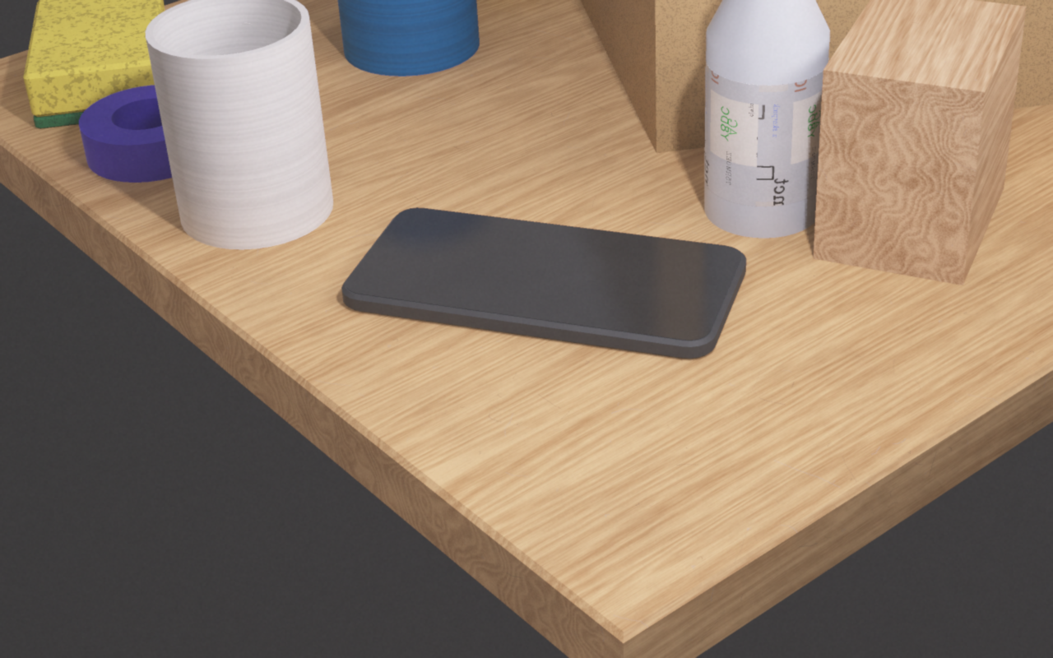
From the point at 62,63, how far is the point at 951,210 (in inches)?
16.67

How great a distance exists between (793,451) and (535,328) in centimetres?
11.5

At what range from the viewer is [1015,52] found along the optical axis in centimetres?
66.4

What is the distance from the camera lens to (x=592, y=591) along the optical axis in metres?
0.521

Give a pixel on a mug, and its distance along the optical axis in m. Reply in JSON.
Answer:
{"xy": [242, 120], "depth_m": 0.671}

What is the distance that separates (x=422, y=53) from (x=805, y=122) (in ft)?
0.779

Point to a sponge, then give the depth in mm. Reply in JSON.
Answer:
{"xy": [85, 55], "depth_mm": 806}

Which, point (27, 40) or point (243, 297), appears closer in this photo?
point (243, 297)

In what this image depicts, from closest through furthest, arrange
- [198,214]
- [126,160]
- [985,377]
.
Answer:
[985,377] < [198,214] < [126,160]

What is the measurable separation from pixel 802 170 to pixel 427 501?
8.49 inches

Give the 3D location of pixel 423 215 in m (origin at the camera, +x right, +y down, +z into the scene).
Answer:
(-0.043, -0.048, 0.704)

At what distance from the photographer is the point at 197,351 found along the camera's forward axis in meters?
2.184

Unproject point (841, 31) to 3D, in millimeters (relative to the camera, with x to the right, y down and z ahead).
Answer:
(139, -131, 738)

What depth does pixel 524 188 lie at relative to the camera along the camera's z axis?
0.735 metres

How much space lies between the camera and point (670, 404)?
59.9 cm

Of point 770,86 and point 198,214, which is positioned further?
point 198,214

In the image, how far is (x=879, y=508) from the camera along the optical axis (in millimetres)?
570

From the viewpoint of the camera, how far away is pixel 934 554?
1.793 meters

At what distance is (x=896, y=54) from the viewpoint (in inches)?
25.07
